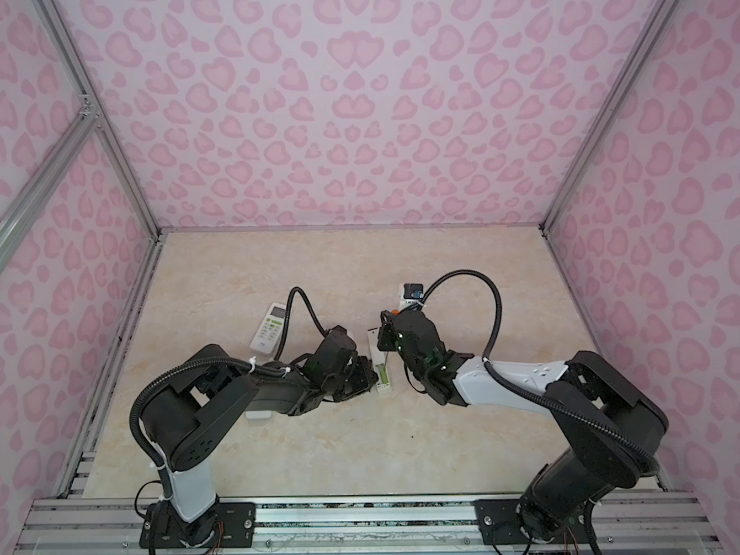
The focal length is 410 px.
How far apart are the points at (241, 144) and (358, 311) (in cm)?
51.6
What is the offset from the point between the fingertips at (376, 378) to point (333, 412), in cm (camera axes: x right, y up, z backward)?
-9.5, -6.6, 2.6
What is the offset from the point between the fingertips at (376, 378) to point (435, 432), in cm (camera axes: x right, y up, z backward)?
11.5, -9.8, 5.6
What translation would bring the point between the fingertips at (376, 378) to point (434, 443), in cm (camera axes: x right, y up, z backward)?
11.0, -11.7, 6.5
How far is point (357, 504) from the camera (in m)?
0.781
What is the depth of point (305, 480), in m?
0.802
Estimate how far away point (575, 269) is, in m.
1.158
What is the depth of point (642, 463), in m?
0.449
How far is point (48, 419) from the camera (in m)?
0.818
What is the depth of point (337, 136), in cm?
103.8
